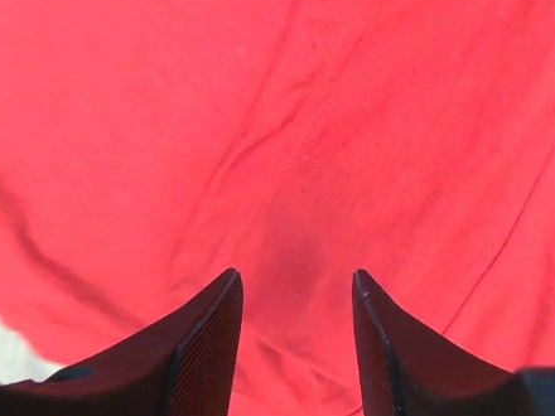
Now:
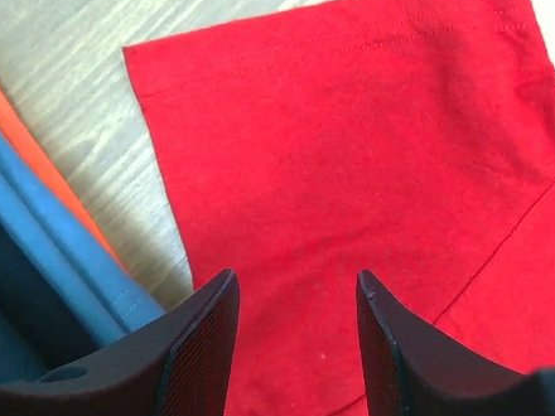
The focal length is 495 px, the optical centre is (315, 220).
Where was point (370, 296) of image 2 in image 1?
on the gripper
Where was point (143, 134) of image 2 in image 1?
out of view
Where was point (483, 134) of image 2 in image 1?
out of view
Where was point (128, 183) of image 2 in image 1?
out of view
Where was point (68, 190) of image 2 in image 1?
out of view
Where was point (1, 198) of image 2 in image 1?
out of view
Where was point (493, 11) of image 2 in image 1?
out of view
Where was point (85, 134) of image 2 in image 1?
out of view
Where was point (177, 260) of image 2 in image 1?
out of view
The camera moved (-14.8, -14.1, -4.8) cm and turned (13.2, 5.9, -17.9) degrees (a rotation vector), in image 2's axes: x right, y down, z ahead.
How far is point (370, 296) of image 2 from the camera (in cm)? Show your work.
Match in image 1: it moves with the camera, so can't triangulate
Depth by eye ≈ 11.7 cm
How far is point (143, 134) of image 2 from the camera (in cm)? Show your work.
Match in image 1: out of view, so can't triangulate
Depth by eye ≈ 21.2 cm
